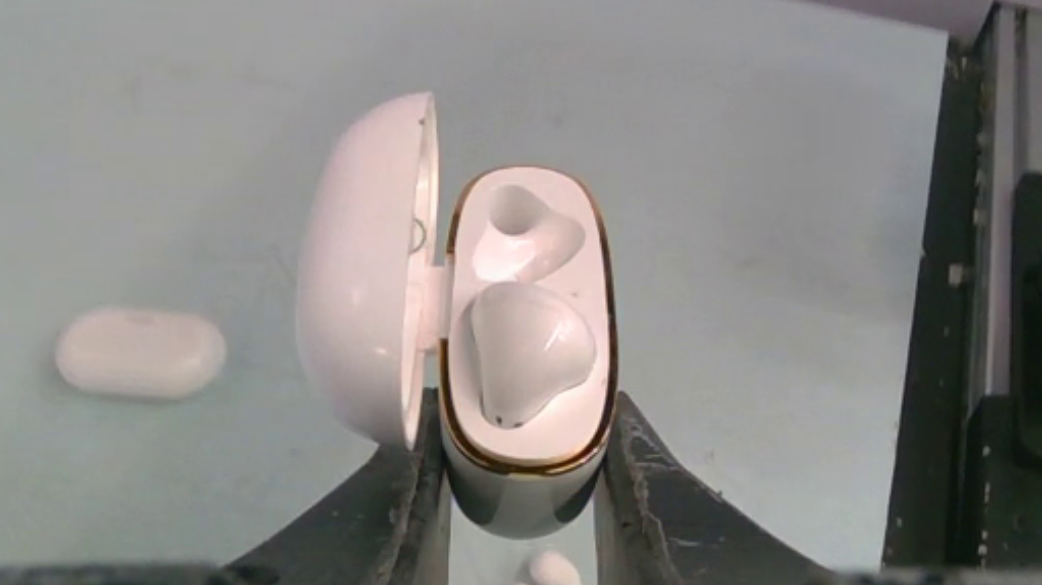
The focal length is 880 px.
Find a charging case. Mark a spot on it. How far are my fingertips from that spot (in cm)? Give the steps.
Where the fingertips would meet: pixel (534, 408), depth ~ 14.9 cm
Charging case: pixel (502, 306), depth ~ 10.8 cm
Ahead = object depth - fingertip depth = 10.8 - 14.9 = -4.1 cm
Right of the fingertips ~ -0.3 cm
Down from the fingertips ~ -1.7 cm
Distance = sqrt(ahead**2 + right**2 + down**2) = sqrt((-4.1)**2 + (-0.3)**2 + (-1.7)**2) = 4.4 cm
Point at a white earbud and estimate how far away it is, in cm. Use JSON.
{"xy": [551, 567], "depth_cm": 30.5}
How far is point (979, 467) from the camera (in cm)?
35.3
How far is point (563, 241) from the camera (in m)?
0.125
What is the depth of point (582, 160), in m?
0.486
